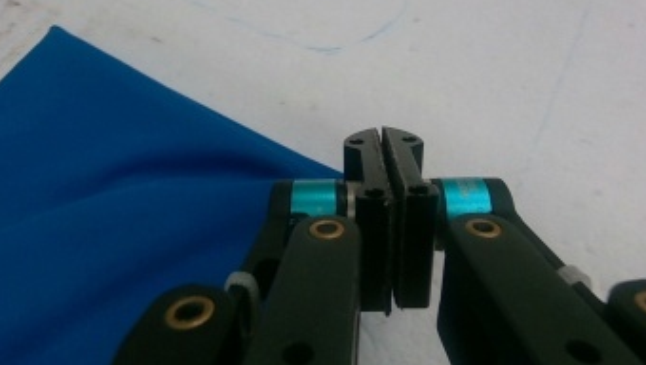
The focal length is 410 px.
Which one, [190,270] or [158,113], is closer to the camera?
[190,270]

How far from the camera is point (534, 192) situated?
0.459 ft

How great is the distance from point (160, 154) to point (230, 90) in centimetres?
3.7

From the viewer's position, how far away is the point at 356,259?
0.07 meters

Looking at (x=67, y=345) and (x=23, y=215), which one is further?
(x=23, y=215)

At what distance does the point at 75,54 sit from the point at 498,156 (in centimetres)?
17.7

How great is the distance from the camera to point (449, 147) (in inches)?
5.87

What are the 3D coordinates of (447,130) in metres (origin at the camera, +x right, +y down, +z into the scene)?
(0.047, -0.020, 0.152)

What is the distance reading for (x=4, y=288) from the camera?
0.14 m

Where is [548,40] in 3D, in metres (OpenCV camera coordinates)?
(0.094, -0.059, 0.165)

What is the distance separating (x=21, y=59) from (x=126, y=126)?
6.5 cm

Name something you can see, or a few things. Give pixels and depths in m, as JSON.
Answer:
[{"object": "cloth", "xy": [78, 187], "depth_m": 0.151}]

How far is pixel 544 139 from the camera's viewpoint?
5.81 inches

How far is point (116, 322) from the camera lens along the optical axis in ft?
0.39

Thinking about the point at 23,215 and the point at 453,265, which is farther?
the point at 23,215

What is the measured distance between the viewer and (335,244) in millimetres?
70

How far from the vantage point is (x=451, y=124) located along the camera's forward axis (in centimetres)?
15.3
